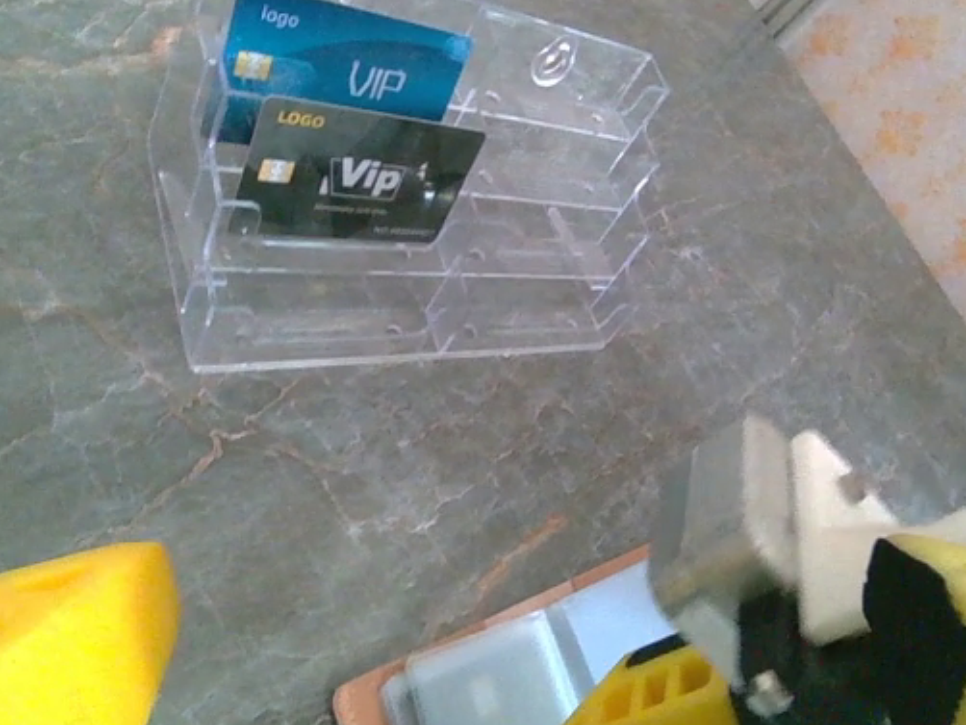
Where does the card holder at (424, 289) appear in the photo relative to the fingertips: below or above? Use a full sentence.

In the photo, the card holder at (424, 289) is above the fingertips.

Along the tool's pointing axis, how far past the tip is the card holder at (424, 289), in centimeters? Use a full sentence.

The fingertips would draw even with the card holder at (424, 289) after a forward move of 22.5 centimeters.

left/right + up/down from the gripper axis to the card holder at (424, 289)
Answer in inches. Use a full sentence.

To center the card holder at (424, 289) on the tool axis, the gripper moves 1.6 inches left and 2.6 inches down.

